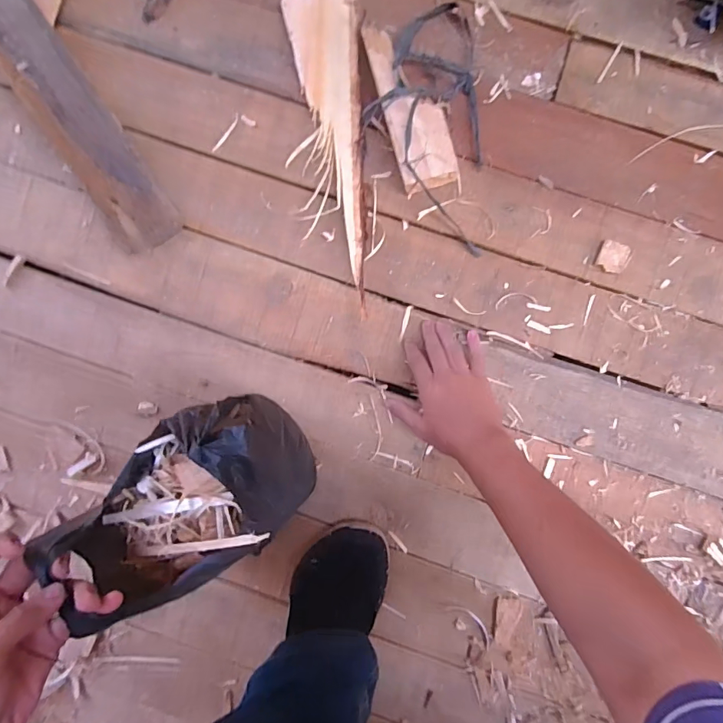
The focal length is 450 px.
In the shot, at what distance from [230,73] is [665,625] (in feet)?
2.173

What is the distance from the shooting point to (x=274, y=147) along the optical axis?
0.525 m

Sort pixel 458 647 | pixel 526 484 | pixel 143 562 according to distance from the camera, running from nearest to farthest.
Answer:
pixel 526 484 → pixel 143 562 → pixel 458 647

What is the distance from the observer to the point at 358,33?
0.498 metres

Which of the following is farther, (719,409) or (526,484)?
(719,409)

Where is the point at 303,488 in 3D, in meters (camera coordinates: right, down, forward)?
(-0.057, 0.129, 0.460)

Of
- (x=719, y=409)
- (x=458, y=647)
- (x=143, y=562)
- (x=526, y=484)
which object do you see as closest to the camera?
(x=526, y=484)

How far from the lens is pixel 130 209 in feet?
1.759

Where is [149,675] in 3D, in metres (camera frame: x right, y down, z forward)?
(-0.256, 0.383, 0.566)

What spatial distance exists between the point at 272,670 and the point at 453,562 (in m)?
0.221

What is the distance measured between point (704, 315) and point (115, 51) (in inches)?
28.93

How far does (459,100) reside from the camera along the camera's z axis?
19.45 inches

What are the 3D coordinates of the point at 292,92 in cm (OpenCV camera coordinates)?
(-7.8, -31.1, 52.4)

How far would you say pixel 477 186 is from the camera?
49.9 cm

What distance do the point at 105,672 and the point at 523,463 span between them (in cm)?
56.4

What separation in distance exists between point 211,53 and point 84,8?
150mm

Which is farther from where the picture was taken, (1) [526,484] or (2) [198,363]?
(2) [198,363]

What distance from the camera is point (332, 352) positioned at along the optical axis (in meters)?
0.535

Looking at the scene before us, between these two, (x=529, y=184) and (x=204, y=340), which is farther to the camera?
(x=204, y=340)

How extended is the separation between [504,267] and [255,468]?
0.348 m

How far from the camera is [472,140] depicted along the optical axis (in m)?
0.493

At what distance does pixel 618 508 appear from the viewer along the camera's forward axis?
1.612 ft

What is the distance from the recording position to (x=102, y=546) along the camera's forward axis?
1.331 feet
